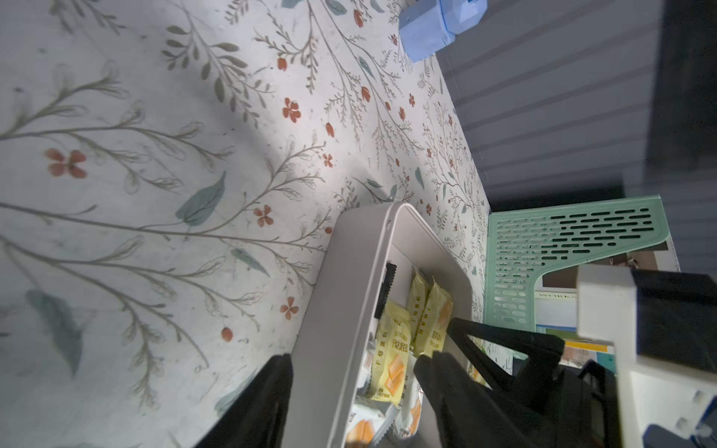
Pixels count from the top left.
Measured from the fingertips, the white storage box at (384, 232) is 10cm away.
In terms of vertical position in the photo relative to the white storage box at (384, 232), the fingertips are further down.
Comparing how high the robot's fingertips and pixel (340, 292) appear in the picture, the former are lower.
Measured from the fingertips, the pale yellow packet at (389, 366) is 15cm away.
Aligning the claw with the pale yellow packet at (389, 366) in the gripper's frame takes 3cm right and 12cm down.
